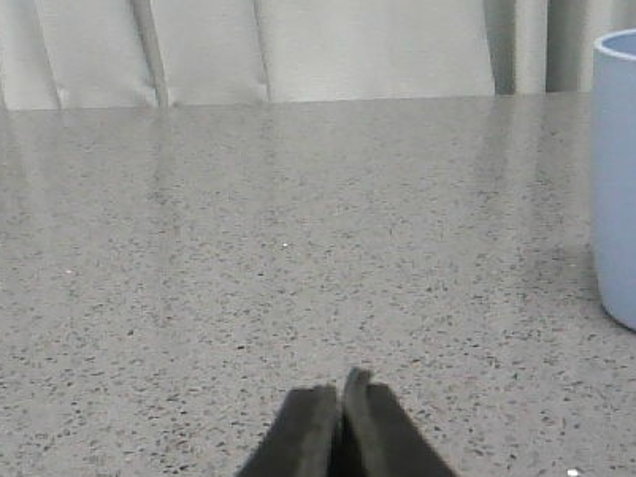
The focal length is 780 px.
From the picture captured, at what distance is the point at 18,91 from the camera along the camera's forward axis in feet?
2.27

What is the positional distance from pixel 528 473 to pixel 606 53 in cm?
14.2

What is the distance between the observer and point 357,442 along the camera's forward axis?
97 mm

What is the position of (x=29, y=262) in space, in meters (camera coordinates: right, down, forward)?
(-0.141, 0.012, 0.387)

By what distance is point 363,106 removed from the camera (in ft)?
2.13

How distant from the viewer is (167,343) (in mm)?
306

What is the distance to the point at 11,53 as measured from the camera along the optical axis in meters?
0.68

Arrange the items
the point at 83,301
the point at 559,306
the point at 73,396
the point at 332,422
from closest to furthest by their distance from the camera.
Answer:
the point at 332,422 → the point at 73,396 → the point at 559,306 → the point at 83,301

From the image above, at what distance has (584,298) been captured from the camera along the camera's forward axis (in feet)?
1.06

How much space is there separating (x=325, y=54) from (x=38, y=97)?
0.830 ft

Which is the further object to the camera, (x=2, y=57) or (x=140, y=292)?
(x=2, y=57)

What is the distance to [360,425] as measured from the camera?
0.10m

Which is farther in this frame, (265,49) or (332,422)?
(265,49)

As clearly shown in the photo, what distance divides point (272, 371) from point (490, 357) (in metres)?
0.08

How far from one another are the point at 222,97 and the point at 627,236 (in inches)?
18.08

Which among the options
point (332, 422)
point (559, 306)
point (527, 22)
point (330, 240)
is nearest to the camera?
point (332, 422)

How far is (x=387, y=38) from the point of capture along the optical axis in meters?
0.66

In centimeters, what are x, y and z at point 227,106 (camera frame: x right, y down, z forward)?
(-7.8, -11.3, 67.4)

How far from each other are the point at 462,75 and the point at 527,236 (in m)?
0.32

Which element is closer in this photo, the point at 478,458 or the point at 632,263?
the point at 478,458

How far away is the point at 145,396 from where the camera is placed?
0.892ft

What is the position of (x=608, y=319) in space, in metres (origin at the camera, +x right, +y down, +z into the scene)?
(0.116, 0.032, 0.308)

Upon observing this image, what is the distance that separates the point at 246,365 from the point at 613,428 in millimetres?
128
